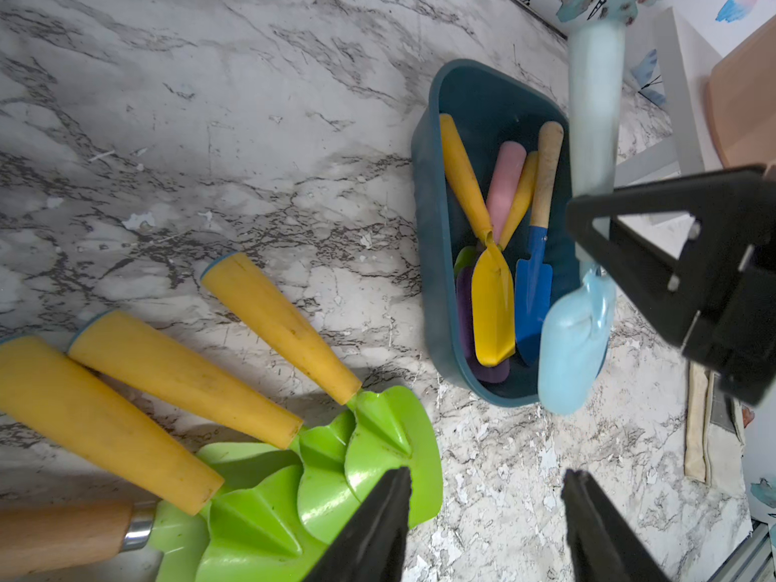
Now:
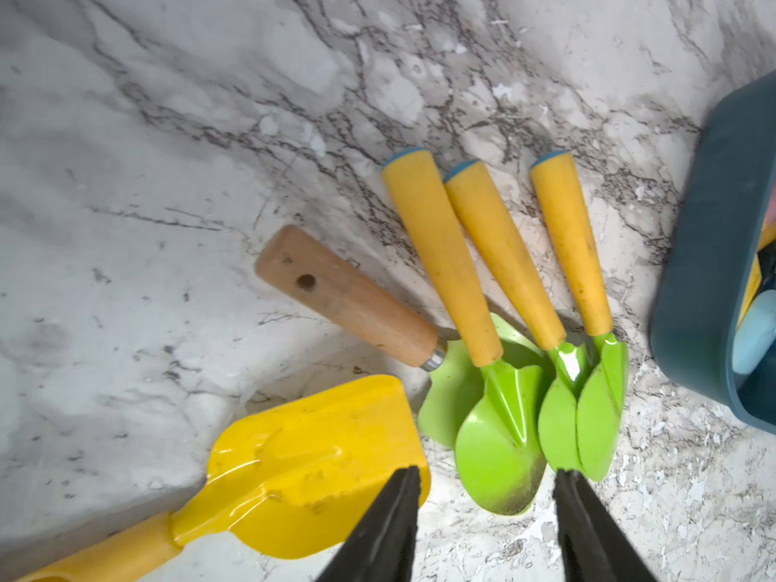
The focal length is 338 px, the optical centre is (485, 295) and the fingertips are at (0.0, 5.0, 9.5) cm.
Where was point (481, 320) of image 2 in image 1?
[170, 470]
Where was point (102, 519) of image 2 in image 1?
out of view
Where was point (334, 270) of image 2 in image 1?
out of view
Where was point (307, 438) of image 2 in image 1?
out of view
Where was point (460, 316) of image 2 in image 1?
[141, 480]
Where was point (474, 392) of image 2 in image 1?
[207, 539]
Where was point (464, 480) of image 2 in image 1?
out of view
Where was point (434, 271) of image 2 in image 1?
[84, 454]
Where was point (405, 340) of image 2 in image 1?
[68, 547]
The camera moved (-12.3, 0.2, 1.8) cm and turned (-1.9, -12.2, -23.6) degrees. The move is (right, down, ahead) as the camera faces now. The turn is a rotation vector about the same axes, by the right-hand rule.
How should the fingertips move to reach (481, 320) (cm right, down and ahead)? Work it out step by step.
Same point in image 1: (170, 470)
Lens distortion: small
Corrected for the turn = (170, 470) rotated by (1.9, 12.2, 23.6) degrees = (253, 327)
Parallax in x = 253 - 481 = -228 px
Pixels from centre = 253 - 485 = -232 px
Depth = (focal length · move right - pixels from centre · move ahead) / parallax = (338 · (-12.3) - (-232) · 1.8) / (-228) = (-4157.4 - (-417.6)) / (-228) = -3739.8 / (-228) = 16.4 cm
Right of the camera = (x - centre x) · depth / focal length = (481 - 485) · 16.4 / 338 = -0.2 cm
Down from the camera = (y - centre y) · depth / focal length = (320 - 295) · 16.4 / 338 = 1.2 cm
Offset = (right, down, depth) - fingertips = (-0.2, 1.2, 16.4) - (0.0, 5.0, 9.5) = (-0.2, -3.8, 6.9) cm
Would closing now pinch that exact spot? no
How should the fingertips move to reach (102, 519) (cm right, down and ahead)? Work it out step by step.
Same point in image 1: out of view, so can't triangulate
Estimated depth ≈ 13.4 cm
Right of the camera ≈ -15.3 cm
Down from the camera ≈ 8.4 cm
Offset = (right, down, depth) - fingertips = (-15.3, 8.4, 13.4) - (0.0, 5.0, 9.5) = (-15.3, 3.4, 3.9) cm
Would closing now pinch that exact spot? no
